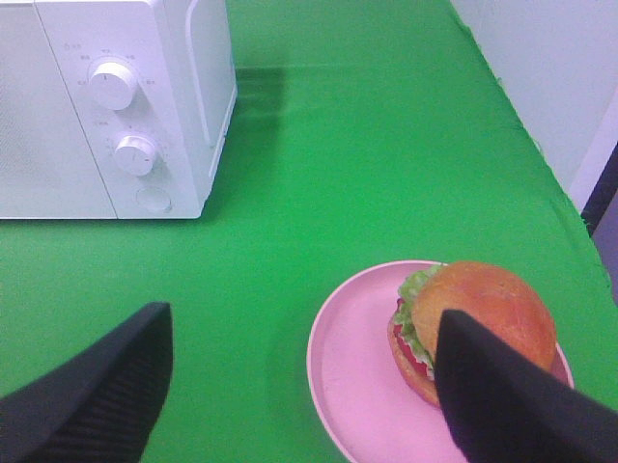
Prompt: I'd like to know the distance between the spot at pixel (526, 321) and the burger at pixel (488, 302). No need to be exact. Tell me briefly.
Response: Roughly 28 millimetres.

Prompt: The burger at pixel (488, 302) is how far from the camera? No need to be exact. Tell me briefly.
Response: I'd say 341 millimetres.

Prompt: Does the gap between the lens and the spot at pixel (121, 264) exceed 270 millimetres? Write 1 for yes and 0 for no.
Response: 1

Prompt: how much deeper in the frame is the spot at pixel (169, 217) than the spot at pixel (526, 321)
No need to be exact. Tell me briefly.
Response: Close to 204 millimetres.

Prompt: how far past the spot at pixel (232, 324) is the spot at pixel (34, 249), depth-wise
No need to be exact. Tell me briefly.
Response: Just about 78 millimetres.

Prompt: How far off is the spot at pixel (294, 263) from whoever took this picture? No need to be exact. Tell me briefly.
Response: 503 millimetres.

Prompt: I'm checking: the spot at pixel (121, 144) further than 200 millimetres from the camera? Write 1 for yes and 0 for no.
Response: 1

